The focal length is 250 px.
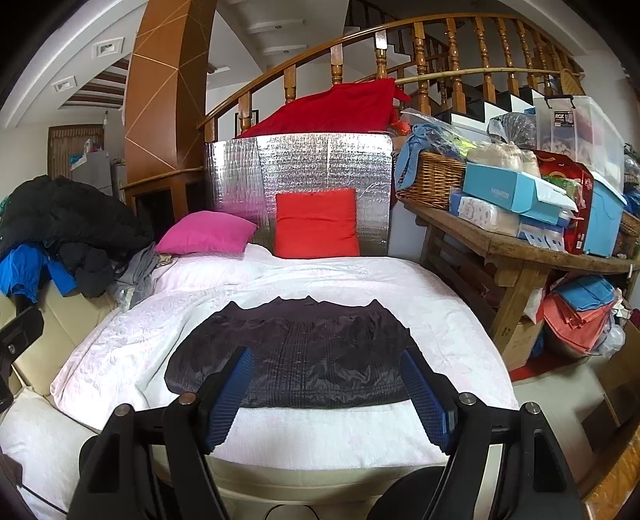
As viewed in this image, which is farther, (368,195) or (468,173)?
(368,195)

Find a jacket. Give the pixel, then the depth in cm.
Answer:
(296,355), 44.6 cm

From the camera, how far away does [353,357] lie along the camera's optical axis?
1.459 feet

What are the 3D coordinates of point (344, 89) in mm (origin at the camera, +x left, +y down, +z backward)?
(-107, -1010, -997)

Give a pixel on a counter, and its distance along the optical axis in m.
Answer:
(520, 248), 0.514 m

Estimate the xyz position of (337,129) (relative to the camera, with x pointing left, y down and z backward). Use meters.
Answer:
(-0.068, -0.782, -1.086)

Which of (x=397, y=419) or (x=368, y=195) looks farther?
(x=368, y=195)

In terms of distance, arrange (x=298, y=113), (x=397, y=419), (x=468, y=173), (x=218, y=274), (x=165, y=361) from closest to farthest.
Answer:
(x=397, y=419) < (x=165, y=361) < (x=468, y=173) < (x=218, y=274) < (x=298, y=113)

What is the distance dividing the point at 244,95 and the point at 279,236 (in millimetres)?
864

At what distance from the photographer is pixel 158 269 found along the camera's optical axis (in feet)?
2.809

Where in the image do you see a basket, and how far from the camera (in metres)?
[432, 176], 0.808 metres

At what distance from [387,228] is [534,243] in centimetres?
85.5

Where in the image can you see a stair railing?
(440, 48)

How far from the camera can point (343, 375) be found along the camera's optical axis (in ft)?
1.355

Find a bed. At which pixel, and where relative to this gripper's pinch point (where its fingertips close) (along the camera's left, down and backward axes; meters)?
[440, 320], offset (-0.331, 0.073, -0.515)

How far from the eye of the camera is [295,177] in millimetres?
1211

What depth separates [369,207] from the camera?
1.266 metres

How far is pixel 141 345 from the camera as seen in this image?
0.525m

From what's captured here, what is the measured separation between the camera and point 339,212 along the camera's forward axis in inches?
46.59

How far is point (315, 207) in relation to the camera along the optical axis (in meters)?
1.195

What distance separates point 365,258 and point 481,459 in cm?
106.3

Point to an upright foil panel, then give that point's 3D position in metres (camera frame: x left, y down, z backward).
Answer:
(300, 168), at (0.123, -0.591, -1.188)

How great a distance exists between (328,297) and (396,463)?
520 millimetres
